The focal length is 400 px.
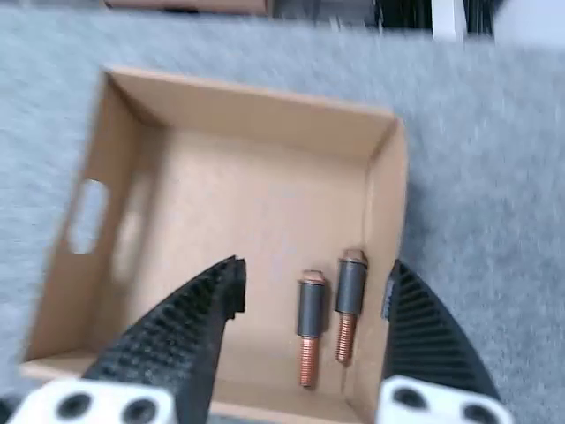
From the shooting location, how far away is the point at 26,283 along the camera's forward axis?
0.290 meters

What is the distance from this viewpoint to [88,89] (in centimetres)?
32.9

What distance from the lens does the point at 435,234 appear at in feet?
0.962

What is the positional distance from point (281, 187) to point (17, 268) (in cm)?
20.2

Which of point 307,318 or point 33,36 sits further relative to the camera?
point 33,36

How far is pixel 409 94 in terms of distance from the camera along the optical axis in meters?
0.318

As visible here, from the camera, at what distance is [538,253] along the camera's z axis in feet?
0.947

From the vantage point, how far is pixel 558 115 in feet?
1.011

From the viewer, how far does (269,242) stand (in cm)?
29.3

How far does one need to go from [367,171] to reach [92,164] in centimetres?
19.1

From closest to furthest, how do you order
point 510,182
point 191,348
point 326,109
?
point 191,348 < point 326,109 < point 510,182

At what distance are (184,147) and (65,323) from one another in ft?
0.480

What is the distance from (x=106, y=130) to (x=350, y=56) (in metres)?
0.196

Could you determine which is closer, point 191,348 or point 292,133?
point 191,348

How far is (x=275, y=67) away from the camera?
326 mm

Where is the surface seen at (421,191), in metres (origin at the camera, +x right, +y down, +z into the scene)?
(0.109, -0.012, 0.301)

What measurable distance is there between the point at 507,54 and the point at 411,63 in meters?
0.076

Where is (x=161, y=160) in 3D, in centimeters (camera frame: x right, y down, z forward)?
(-8.9, -3.6, 31.1)

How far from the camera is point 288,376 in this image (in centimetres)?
27.2

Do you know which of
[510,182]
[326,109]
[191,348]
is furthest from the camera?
[510,182]

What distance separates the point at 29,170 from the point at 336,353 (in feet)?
0.886

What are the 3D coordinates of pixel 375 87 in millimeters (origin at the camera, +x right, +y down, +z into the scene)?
(79, -96, 320)
